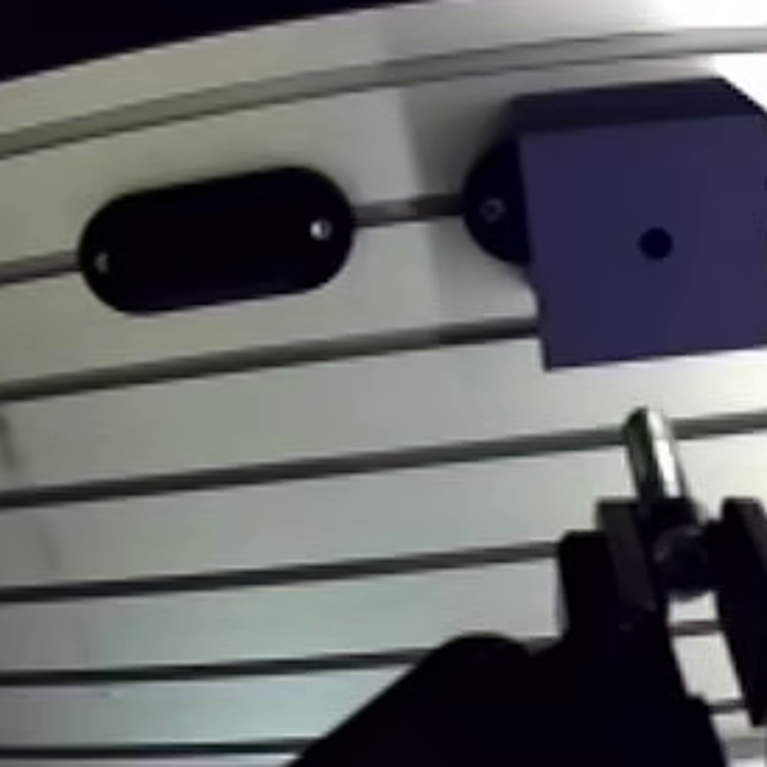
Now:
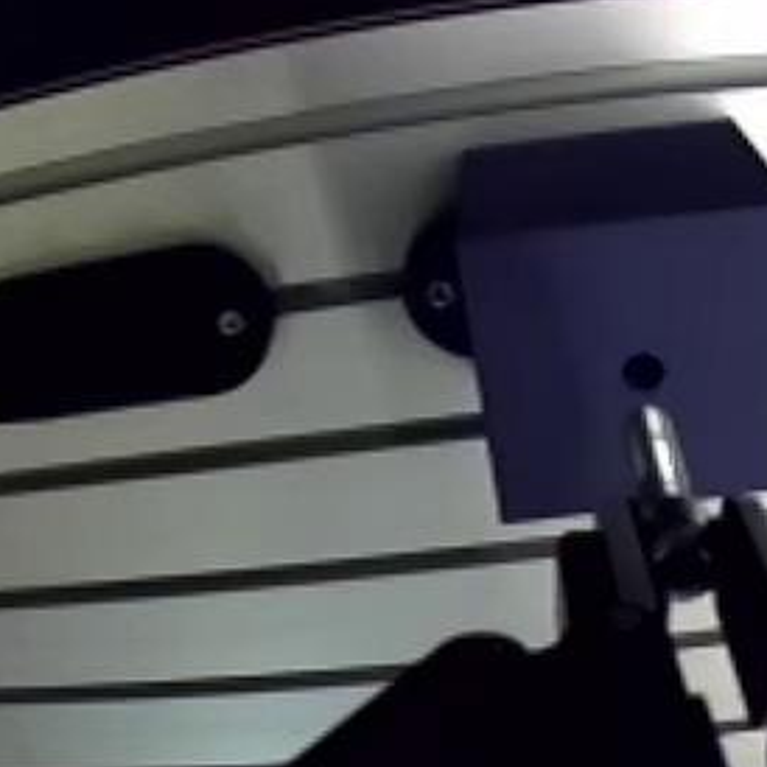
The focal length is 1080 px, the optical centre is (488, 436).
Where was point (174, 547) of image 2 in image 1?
[249, 438]
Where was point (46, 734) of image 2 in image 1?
[109, 630]
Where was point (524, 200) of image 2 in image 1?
[565, 118]
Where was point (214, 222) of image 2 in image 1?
[306, 150]
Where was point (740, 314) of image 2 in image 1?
[729, 201]
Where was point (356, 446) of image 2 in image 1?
[413, 346]
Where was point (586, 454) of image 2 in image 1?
[611, 313]
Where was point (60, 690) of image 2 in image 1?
[127, 584]
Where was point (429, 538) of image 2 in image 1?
[470, 431]
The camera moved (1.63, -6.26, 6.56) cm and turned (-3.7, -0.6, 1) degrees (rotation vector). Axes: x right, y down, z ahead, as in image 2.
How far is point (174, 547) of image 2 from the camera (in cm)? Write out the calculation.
In image 1: (249, 438)
Lens distortion: too large to triangulate
Estimated depth ≈ 35.6 cm
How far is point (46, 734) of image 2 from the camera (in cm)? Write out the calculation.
In image 1: (109, 630)
Lens distortion: too large to triangulate
Estimated depth ≈ 41.0 cm
